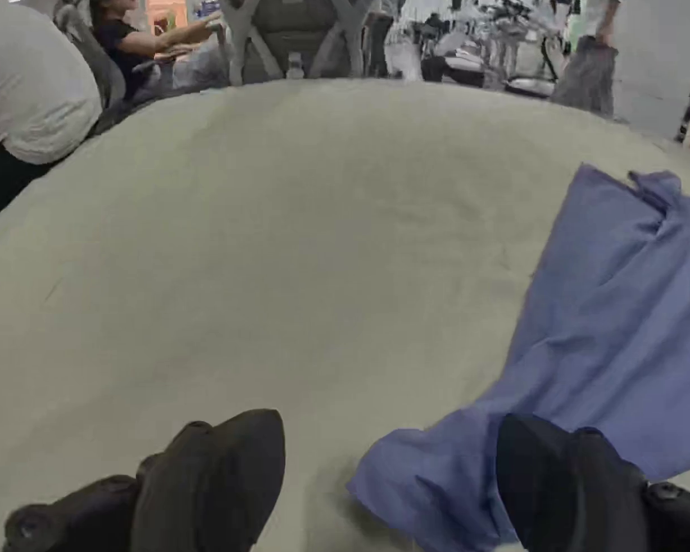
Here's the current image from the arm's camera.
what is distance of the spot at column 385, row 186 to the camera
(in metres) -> Approx. 0.301m
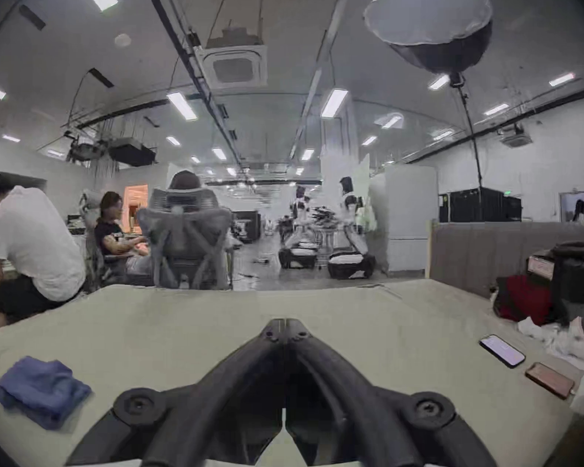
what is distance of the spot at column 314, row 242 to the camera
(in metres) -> Approx. 4.105m
